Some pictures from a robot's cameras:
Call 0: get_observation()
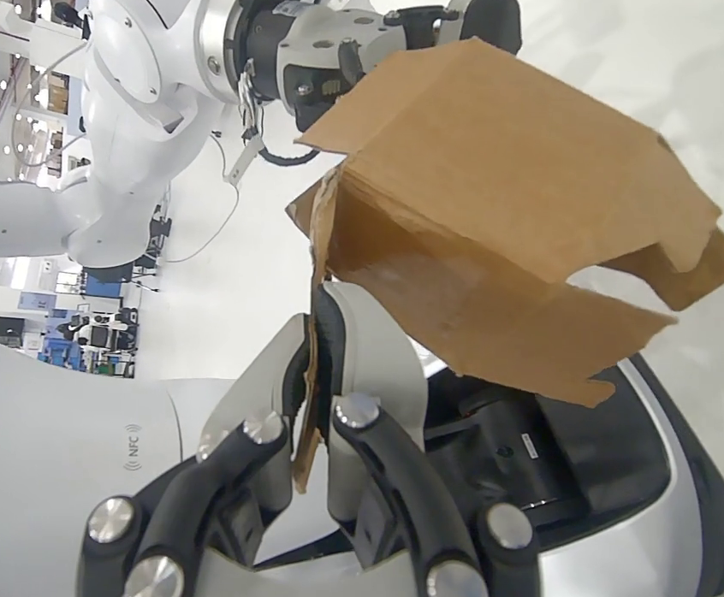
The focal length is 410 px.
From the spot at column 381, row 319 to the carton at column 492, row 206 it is 0.050 m.
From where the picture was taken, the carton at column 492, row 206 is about 0.130 m away.
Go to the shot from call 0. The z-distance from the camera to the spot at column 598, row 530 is 0.521 m.
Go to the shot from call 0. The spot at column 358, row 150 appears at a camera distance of 0.139 m.
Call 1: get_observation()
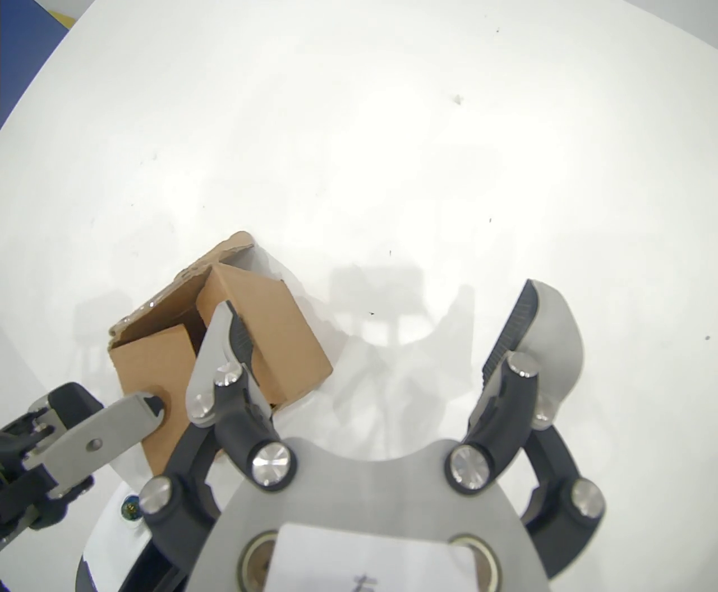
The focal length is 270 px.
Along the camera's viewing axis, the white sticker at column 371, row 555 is 0.044 m out.
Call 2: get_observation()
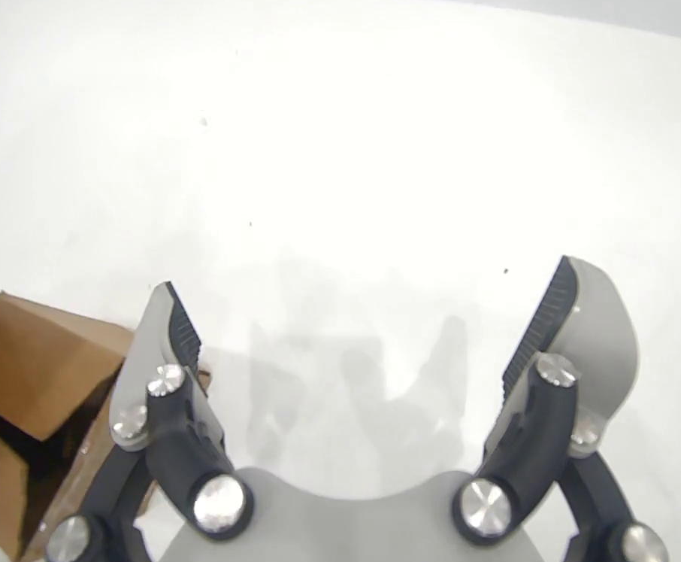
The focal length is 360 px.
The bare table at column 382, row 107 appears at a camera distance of 0.276 m.
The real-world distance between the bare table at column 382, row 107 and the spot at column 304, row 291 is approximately 0.160 m.
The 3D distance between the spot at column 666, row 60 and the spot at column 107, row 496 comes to 0.439 m.
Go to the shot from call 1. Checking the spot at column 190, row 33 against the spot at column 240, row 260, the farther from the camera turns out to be the spot at column 190, row 33.
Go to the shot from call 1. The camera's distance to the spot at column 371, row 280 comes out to 0.201 m.
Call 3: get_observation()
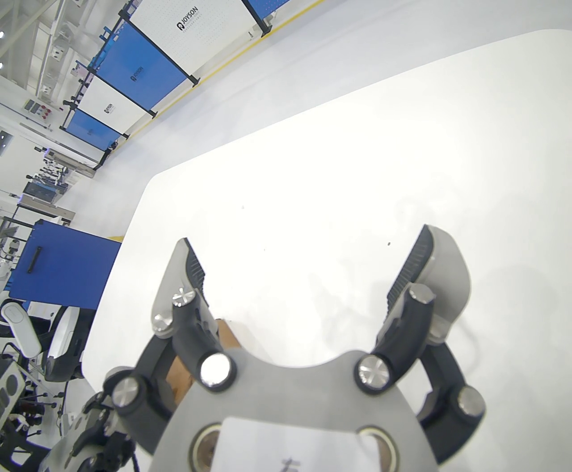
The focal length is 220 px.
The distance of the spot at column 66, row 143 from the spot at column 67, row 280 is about 5.559 m.
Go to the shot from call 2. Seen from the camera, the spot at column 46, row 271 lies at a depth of 0.250 m.
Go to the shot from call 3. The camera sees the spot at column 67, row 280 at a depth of 1.066 m.
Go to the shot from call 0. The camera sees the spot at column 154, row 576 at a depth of 0.052 m.
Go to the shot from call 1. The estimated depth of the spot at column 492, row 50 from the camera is 0.216 m.
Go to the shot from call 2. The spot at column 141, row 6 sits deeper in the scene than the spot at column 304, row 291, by 0.114 m.
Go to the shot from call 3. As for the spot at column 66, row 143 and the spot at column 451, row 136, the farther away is the spot at column 66, row 143.
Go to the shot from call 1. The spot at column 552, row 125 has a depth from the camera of 0.201 m.
